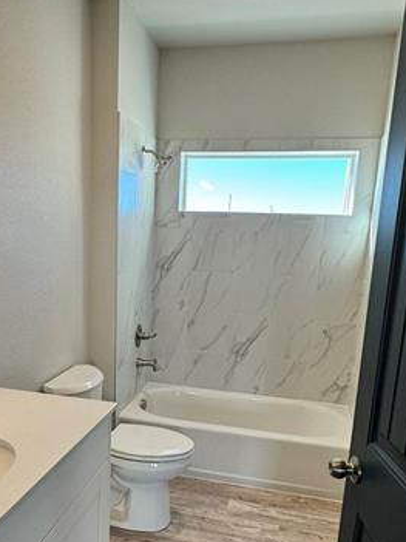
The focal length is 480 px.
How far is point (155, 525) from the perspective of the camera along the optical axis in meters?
2.26

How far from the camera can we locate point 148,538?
7.25 feet

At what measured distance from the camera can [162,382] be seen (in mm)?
3522

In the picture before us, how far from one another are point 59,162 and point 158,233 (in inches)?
51.5

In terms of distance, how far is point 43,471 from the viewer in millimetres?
1124

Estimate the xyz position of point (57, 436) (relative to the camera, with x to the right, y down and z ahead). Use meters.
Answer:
(-0.43, 0.49, 1.33)

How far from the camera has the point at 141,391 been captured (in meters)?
3.32

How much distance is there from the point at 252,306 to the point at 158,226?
2.88 feet

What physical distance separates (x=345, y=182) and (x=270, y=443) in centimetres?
173

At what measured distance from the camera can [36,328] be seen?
6.82 ft

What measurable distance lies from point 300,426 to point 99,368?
1.47 m

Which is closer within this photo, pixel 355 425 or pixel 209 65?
pixel 355 425

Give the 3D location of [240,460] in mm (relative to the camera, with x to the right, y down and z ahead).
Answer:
(218, 1167, 2825)

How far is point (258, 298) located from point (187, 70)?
1569 millimetres

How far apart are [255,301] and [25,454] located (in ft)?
7.78

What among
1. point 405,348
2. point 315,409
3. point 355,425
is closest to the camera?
point 405,348

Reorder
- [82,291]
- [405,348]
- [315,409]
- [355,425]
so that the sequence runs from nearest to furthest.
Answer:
[405,348], [355,425], [82,291], [315,409]

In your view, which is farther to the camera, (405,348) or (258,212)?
(258,212)

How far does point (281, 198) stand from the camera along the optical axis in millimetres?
3410

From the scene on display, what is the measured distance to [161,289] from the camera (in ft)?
11.6

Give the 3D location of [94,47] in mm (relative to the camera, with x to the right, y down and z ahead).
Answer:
(-569, -1112, 2622)

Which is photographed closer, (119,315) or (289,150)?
(119,315)

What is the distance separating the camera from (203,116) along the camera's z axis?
134 inches
